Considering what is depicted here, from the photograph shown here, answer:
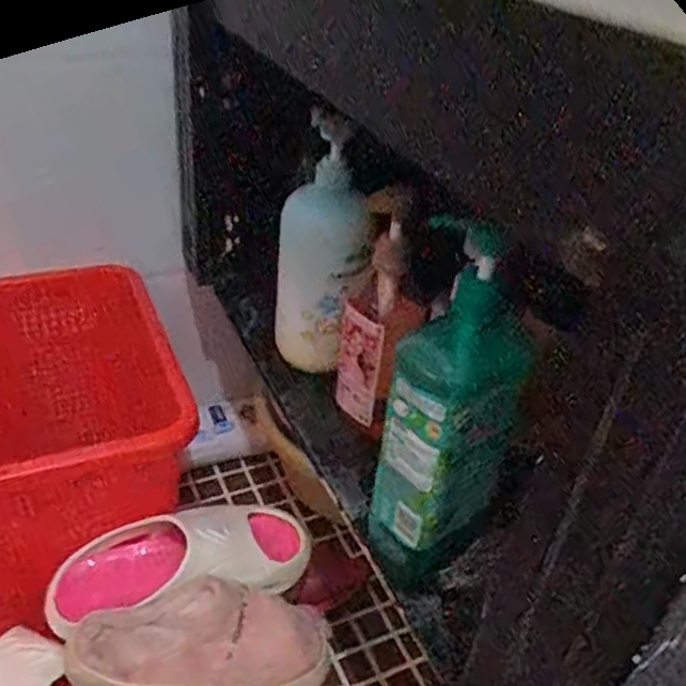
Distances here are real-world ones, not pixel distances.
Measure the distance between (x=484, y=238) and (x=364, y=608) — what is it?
2.163ft

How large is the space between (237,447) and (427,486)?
0.690m

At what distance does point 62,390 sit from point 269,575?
0.963ft

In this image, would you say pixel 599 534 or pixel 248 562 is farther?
pixel 248 562

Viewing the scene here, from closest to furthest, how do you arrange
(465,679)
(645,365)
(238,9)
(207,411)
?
(238,9), (645,365), (465,679), (207,411)

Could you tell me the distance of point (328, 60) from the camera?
24.34 inches

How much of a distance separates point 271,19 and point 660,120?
0.888ft

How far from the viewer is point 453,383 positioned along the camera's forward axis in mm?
450

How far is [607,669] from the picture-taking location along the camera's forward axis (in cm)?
54.4

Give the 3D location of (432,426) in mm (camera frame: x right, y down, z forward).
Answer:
(60, 57, 460)

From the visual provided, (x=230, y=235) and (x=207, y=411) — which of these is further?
(x=207, y=411)

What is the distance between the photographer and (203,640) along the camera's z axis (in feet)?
2.169

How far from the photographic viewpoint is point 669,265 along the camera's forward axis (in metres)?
0.460

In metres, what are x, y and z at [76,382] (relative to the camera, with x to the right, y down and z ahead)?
(-0.222, 0.032, 0.568)

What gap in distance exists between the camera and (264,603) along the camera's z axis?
0.683m

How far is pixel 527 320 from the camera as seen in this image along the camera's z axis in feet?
1.450

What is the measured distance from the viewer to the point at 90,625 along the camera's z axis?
648 mm

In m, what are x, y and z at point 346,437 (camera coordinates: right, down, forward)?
(0.004, 0.093, 0.668)

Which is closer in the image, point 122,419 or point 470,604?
point 470,604

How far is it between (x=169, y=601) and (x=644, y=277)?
518mm

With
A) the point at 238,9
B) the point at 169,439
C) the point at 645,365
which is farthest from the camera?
the point at 169,439

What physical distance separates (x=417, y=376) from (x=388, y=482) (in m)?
0.107

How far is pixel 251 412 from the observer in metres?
1.104
